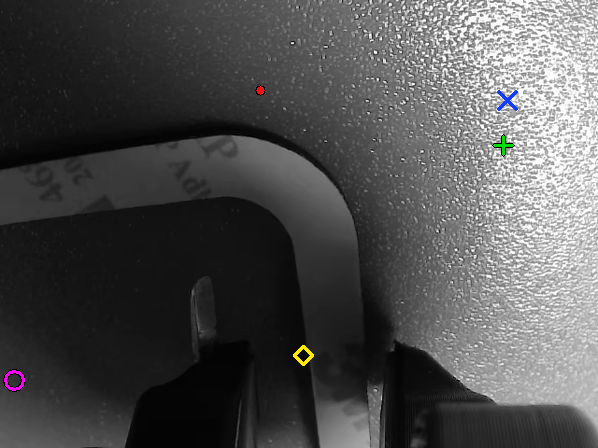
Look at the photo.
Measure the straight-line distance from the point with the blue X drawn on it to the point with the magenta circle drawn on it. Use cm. 12.2
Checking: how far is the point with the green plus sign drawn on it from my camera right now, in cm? 11.2
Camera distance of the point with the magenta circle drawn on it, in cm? 13.2
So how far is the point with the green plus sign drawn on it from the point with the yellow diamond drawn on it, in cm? 5.7
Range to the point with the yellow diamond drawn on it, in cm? 12.9
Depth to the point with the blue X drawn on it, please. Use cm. 10.8
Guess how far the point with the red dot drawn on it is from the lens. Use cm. 10.6
